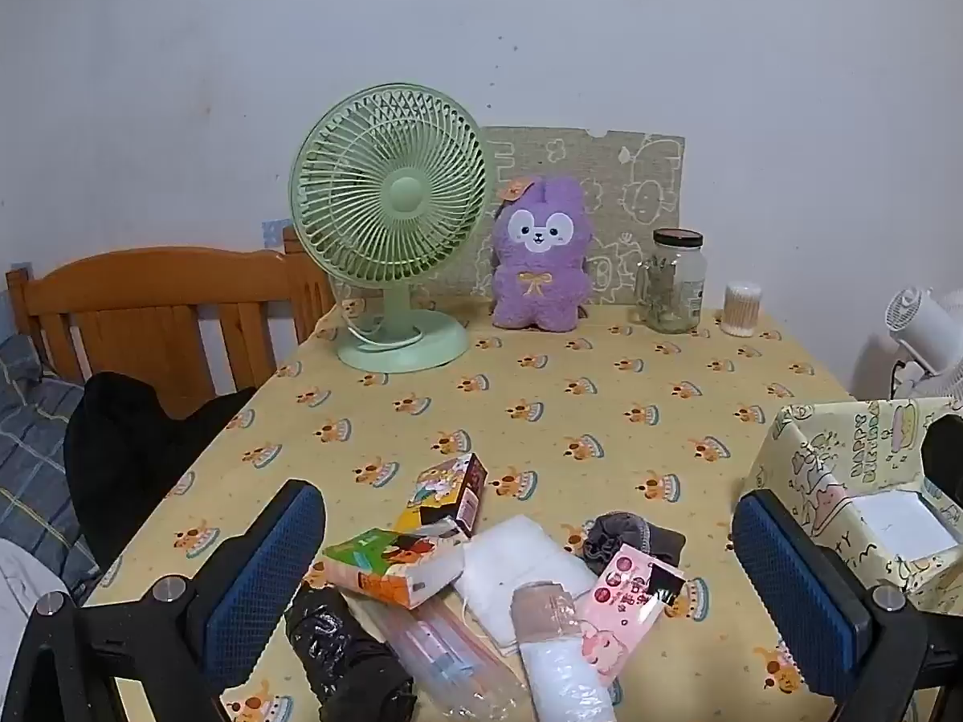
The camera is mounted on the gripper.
To shift a zoomed-in viewing window from the jar over to the green plastic fan, would the window move right or left?
A: right
B: left
-> B
If you cropped inward from the right edge of this photo, which would be cut off first, the jar or the green plastic fan?
A: the jar
B: the green plastic fan
-> A
